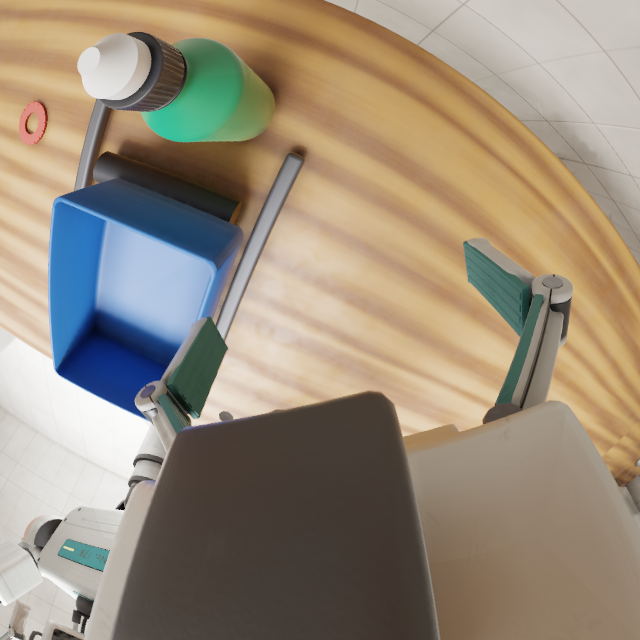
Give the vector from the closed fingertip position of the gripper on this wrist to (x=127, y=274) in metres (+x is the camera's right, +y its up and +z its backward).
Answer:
(-0.214, 0.036, -0.125)

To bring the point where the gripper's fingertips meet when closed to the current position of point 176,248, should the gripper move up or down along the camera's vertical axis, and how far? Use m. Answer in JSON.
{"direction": "up", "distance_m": 0.035}

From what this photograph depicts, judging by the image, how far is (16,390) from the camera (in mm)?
1791

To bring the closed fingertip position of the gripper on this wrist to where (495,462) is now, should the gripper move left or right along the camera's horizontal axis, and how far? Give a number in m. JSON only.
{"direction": "right", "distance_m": 0.018}

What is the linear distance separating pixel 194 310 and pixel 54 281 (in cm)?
14.9

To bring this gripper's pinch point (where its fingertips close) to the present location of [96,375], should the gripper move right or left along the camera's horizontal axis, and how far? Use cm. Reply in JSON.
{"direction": "left", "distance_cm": 25.5}

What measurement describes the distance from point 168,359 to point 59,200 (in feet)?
0.748

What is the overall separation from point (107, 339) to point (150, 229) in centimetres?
21.9

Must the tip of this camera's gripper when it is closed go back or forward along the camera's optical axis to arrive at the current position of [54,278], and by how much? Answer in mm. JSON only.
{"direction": "forward", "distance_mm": 39}

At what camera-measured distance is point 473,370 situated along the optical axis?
0.413 m

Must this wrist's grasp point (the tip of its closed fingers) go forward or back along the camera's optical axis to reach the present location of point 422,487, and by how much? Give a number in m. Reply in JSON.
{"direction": "back", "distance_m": 0.129}

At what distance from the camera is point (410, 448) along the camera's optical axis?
0.167 ft

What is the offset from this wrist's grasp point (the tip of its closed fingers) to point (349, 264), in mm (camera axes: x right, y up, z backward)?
(22, 46, -164)

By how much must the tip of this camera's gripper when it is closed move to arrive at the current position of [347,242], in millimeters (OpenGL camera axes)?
(19, 67, -151)

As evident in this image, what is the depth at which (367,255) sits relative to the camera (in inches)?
13.02

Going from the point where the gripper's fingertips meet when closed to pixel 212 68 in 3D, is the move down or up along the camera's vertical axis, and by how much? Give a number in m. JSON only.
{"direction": "up", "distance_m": 0.113}

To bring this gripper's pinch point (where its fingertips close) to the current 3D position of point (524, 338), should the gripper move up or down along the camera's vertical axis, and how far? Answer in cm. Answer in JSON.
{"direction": "down", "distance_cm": 1.8}

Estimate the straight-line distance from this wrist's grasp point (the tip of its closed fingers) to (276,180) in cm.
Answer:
16.3

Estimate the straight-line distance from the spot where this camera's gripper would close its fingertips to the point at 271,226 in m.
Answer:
0.158

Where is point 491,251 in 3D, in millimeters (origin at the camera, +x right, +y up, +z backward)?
(80, 32, -133)
